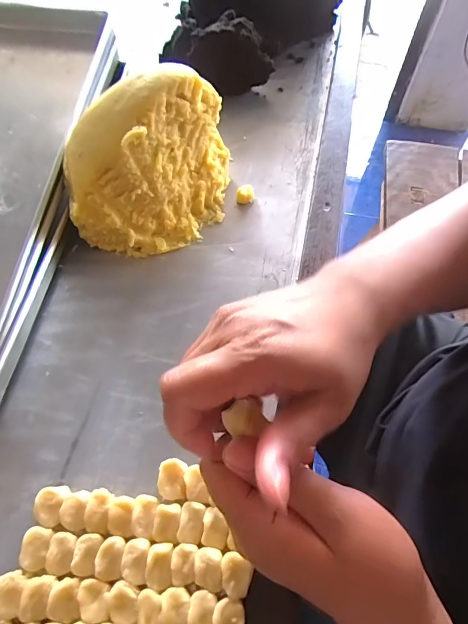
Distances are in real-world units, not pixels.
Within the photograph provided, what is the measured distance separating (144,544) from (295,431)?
0.516ft

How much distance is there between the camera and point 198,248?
1.344 feet

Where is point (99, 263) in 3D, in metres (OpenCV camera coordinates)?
(-0.143, -0.051, 0.401)

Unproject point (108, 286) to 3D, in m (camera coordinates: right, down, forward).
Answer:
(-0.129, -0.026, 0.388)

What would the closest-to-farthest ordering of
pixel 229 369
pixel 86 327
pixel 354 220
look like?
pixel 229 369, pixel 86 327, pixel 354 220

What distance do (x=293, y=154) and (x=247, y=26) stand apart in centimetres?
18.6

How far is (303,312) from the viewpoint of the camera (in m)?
0.209

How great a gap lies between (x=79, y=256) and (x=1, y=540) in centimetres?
26.0

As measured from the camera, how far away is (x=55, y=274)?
1.289 feet

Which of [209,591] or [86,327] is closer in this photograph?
[209,591]

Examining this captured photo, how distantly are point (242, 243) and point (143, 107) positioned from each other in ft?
0.524

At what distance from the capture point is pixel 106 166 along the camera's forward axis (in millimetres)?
338

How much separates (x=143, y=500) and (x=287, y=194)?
349mm

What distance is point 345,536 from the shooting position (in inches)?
6.82

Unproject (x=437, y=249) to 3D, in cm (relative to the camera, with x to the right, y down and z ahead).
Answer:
(13.7, -4.2, 25.6)

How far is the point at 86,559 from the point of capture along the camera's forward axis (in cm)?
25.1

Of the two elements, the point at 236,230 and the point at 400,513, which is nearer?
the point at 400,513

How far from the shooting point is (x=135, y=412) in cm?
31.9

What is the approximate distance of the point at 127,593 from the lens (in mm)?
242

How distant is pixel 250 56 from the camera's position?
0.516 m

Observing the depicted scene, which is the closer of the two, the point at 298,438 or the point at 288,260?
the point at 298,438

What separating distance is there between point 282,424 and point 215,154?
34.7 centimetres

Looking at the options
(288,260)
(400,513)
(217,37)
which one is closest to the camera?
(400,513)
